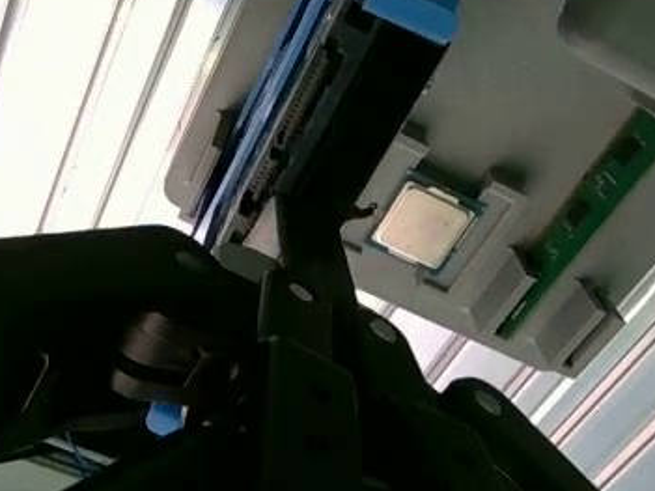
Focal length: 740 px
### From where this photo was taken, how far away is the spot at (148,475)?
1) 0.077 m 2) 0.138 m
1) 0.077 m

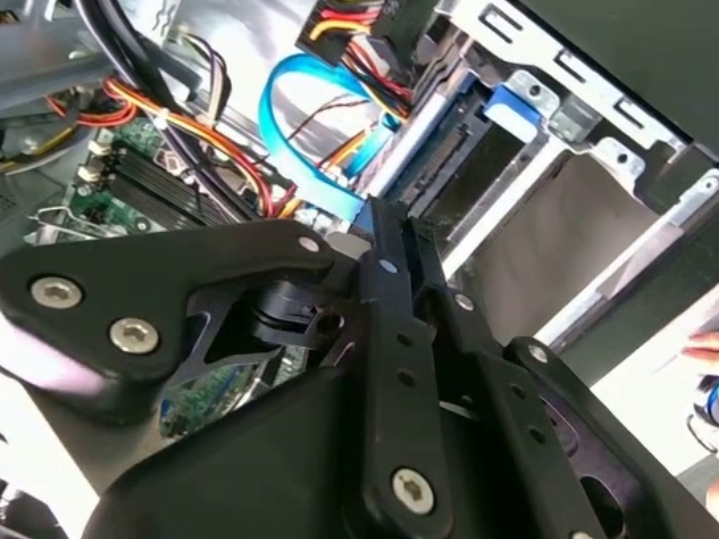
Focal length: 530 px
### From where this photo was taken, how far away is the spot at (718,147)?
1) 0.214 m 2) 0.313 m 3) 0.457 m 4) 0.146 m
4) 0.146 m

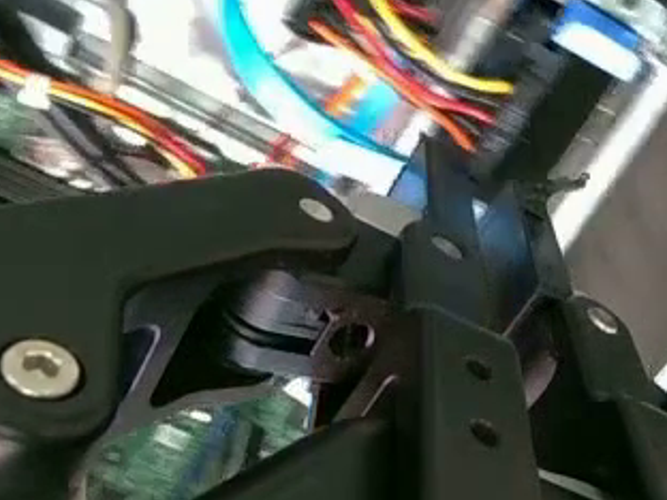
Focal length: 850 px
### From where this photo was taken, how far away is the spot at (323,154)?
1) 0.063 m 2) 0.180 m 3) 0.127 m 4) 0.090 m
2) 0.180 m

